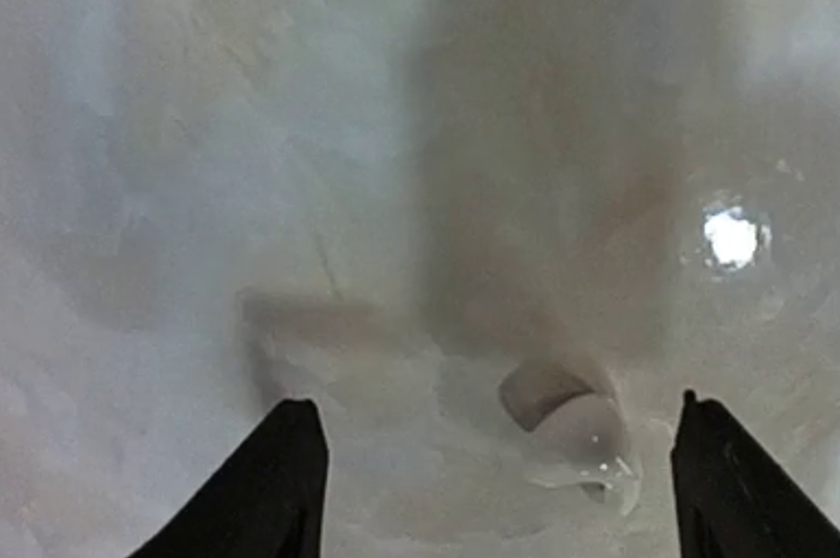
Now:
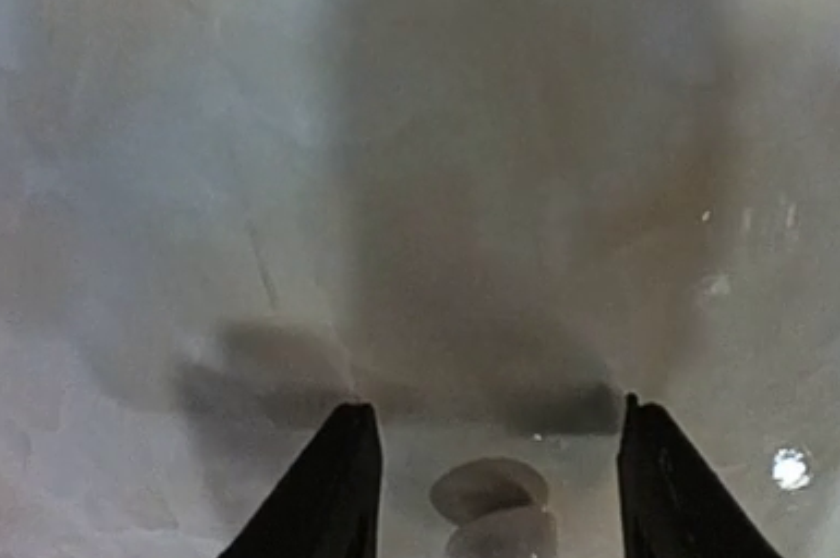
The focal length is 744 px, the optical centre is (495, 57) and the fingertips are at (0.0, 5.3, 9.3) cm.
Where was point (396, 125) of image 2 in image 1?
[428, 137]
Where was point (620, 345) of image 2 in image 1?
[634, 311]
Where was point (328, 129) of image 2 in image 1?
[375, 147]
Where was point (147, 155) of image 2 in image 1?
[226, 178]
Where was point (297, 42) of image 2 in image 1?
[344, 77]
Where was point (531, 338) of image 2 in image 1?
[554, 306]
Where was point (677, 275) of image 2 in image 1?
[674, 247]
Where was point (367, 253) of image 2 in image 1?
[412, 241]
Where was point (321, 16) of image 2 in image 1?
[362, 55]
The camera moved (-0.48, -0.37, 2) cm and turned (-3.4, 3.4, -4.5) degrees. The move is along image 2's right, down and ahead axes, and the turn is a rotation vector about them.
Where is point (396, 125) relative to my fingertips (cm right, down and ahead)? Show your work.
Same point in image 1: (428, 137)
Lens distortion: small
With the camera's turn undone = (428, 137) rotated by (3.4, -3.4, 4.5) degrees = (379, 86)
Disparity in y = 86 - 125 = -39 px
Pixels from centre = 86 - 57 = 29 px
Depth = (focal length * move down - pixels from centre * move ahead) / disparity = (744 * (-0.37) - 29 * 2) / (-39) = (-275.28 - 58) / (-39) = -333.28 / (-39) = 8.5 cm
Right of the camera = (x - centre x) * depth / focal length = (396 - 495) * 8.5 / 744 = -1.1 cm
Down from the camera = (y - centre y) * depth / focal length = (125 - 57) * 8.5 / 744 = 0.8 cm
From the fingertips = (right, down, depth) - fingertips = (-1.1, 0.8, 8.5) - (0.0, 5.3, 9.3) = (-1.1, -4.5, -0.8) cm
Between the fingers? no
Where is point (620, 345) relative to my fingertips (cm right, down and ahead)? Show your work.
Same point in image 1: (634, 311)
Lens distortion: significant, but it mostly cancels in the depth
With the camera's turn undone = (634, 311) rotated by (3.4, -3.4, 4.5) degrees = (569, 269)
Disparity in y = 269 - 345 = -76 px
Pixels from centre = 269 - 57 = 212 px
Depth = (focal length * move down - pixels from centre * move ahead) / disparity = (744 * (-0.37) - 212 * 2) / (-76) = (-275.28 - 424) / (-76) = -699.28 / (-76) = 9.2 cm
Right of the camera ~ 1.6 cm
Down from the camera ~ 3.8 cm
From the fingertips = (right, down, depth) - fingertips = (1.6, 3.8, 9.2) - (0.0, 5.3, 9.3) = (1.6, -1.5, -0.1) cm
Between the fingers? maybe
